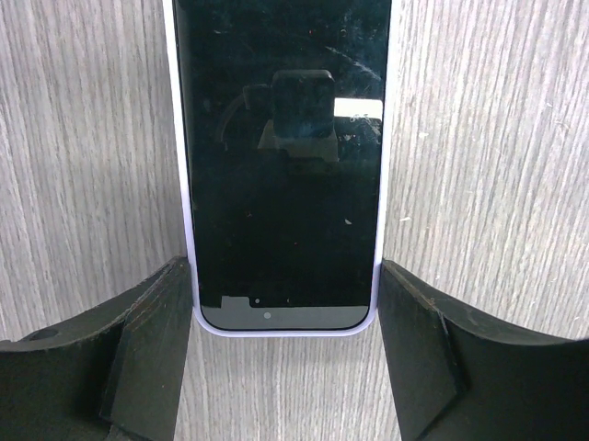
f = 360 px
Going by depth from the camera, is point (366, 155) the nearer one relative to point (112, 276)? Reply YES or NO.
YES
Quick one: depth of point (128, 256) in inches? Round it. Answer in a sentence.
Seen from the camera, point (128, 256) lies at a depth of 6 inches.
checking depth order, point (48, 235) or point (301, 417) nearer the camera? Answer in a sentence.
The nearer to the camera, of point (48, 235) and point (301, 417), is point (48, 235).
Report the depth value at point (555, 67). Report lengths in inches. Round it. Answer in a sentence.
Point (555, 67) is at a depth of 5 inches.
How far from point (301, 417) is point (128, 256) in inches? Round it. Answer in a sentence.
Point (128, 256) and point (301, 417) are 5 inches apart.
